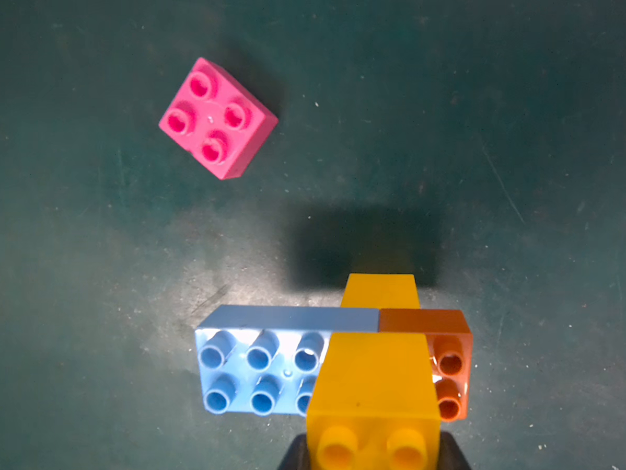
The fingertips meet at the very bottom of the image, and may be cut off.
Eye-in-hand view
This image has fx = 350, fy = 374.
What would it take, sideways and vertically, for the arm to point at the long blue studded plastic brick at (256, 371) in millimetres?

36 left, 4 up

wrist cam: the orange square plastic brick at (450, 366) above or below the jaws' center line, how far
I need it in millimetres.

7 up

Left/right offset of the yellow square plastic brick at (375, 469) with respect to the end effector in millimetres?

2 right

